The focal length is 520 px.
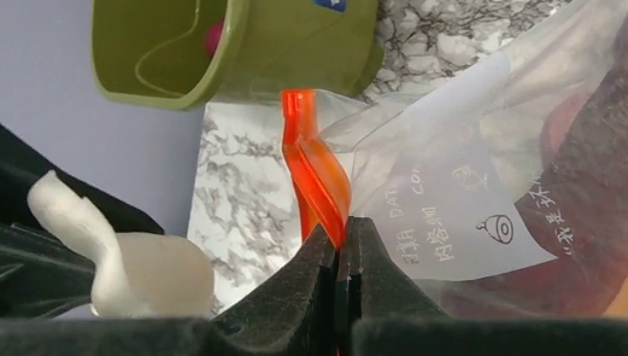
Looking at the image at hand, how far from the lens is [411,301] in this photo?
0.279ft

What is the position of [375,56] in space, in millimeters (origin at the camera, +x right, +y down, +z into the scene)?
(55, -107, 452)

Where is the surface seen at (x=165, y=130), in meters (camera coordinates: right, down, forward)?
(-0.197, -0.064, 0.728)

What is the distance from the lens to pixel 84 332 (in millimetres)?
36

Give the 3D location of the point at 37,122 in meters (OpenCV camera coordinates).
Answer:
(-0.314, -0.064, 0.632)

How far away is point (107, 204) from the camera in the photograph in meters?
0.199

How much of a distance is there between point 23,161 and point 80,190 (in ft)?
0.083

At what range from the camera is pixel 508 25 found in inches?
14.34

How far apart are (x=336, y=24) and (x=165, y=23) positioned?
25.2 cm

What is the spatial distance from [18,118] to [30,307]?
472mm

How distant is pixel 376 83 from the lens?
1.532 ft

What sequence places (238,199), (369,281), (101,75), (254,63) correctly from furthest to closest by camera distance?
1. (238,199)
2. (101,75)
3. (254,63)
4. (369,281)

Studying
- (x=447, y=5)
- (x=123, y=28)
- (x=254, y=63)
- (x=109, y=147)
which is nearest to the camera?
(x=254, y=63)

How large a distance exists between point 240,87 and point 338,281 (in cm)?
29.2

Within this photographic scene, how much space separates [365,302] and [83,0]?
0.642 metres

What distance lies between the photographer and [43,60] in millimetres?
616

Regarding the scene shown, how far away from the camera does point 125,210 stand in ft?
0.661

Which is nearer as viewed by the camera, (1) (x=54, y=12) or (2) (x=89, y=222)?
(2) (x=89, y=222)

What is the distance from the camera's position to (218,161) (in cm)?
68.3

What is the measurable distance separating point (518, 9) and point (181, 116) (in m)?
0.502

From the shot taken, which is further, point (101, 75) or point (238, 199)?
point (238, 199)

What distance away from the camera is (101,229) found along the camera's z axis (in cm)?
17.7

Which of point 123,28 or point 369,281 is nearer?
point 369,281
